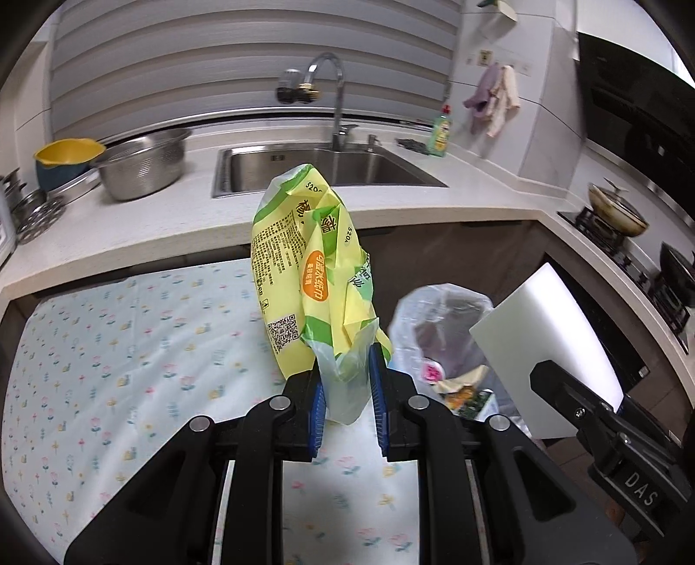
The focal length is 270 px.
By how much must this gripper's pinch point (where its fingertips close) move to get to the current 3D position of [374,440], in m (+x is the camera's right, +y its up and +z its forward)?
(0.026, -0.123, 0.103)

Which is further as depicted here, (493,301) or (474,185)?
(493,301)

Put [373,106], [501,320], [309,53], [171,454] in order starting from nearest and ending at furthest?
[171,454] → [501,320] → [309,53] → [373,106]

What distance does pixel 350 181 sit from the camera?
902mm

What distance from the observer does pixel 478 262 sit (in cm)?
77.2

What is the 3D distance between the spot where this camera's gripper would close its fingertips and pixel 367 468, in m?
0.164

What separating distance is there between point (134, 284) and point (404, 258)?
0.562 m

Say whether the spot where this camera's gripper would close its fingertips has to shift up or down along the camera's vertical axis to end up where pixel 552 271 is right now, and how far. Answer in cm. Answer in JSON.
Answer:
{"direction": "up", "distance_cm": 4.1}

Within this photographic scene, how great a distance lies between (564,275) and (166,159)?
1176 millimetres

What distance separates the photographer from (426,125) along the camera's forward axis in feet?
3.443

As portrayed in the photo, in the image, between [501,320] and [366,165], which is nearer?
[501,320]

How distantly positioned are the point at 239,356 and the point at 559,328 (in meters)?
0.306

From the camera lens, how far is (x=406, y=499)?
0.611 ft

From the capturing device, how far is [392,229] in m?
0.527

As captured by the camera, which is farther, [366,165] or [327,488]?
[366,165]

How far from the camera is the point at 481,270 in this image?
0.820 meters

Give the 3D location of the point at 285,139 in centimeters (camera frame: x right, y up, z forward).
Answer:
(-22.2, 50.1, 82.5)

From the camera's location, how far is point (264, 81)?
694 millimetres

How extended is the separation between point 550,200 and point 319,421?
4.115ft

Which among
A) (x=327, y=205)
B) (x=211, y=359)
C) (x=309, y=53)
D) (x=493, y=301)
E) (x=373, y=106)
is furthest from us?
(x=493, y=301)

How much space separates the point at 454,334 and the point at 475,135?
89.7 cm

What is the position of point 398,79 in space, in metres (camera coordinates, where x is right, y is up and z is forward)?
(0.205, 0.825, 0.848)

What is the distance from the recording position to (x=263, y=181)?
81.3 centimetres

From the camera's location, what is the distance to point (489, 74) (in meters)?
0.682

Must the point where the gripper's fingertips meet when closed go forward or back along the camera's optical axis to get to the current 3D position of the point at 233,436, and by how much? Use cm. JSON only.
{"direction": "back", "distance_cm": 6.2}

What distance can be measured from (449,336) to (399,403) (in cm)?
41.5

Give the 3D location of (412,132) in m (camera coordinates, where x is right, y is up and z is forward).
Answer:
(0.278, 0.645, 1.004)
